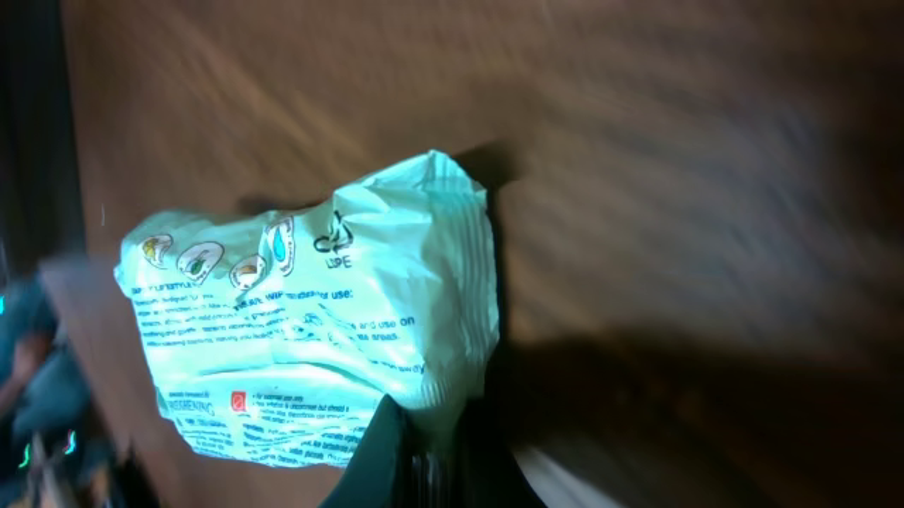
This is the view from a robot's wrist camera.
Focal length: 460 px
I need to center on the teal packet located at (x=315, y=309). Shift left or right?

left

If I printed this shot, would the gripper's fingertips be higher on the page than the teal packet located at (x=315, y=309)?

no

